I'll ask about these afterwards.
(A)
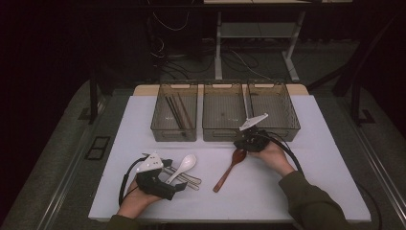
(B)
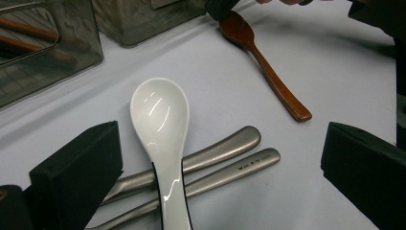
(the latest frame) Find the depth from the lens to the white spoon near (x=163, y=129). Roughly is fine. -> Roughly 6 in from the viewpoint.
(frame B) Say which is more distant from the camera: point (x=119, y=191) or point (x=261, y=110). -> The farther one is point (x=261, y=110).
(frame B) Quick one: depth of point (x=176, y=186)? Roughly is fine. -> Point (x=176, y=186) sits about 5 in away.
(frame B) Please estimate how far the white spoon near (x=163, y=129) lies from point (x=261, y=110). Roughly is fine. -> Close to 4 in.
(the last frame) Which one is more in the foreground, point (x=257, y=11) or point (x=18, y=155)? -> Point (x=18, y=155) is nearer.
